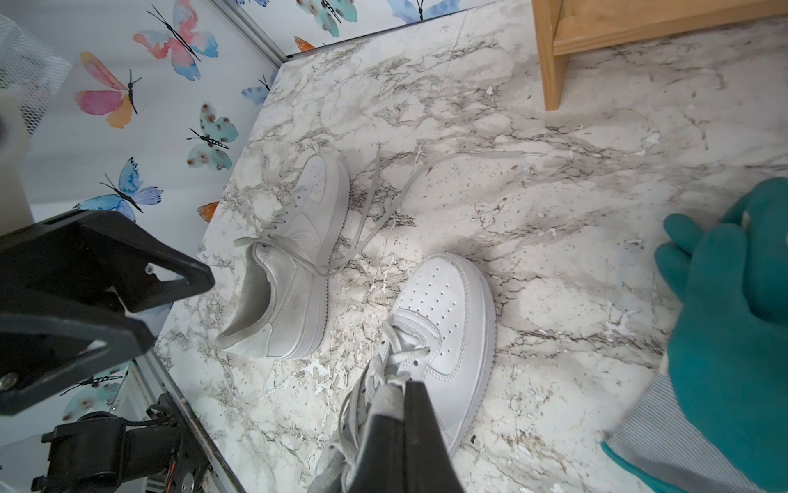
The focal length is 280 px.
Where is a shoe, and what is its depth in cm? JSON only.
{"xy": [277, 325], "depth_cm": 31.2}
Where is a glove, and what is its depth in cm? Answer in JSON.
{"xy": [702, 437], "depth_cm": 17.5}
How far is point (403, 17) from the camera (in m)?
0.499
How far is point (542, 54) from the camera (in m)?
0.246
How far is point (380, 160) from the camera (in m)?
0.414
